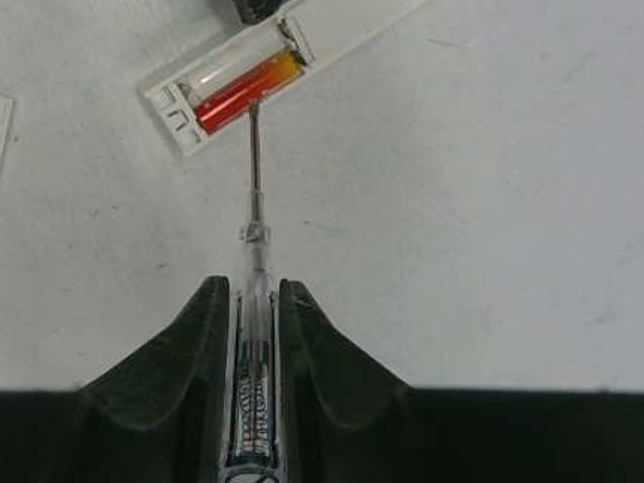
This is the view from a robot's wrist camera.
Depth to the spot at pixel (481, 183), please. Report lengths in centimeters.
31.0 centimeters
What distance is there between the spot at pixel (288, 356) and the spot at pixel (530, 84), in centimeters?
24.8 centimeters
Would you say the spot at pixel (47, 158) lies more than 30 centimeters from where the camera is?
No
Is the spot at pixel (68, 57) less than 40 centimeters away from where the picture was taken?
Yes
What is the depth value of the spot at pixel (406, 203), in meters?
0.296 meters
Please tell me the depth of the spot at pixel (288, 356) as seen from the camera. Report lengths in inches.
3.8 inches
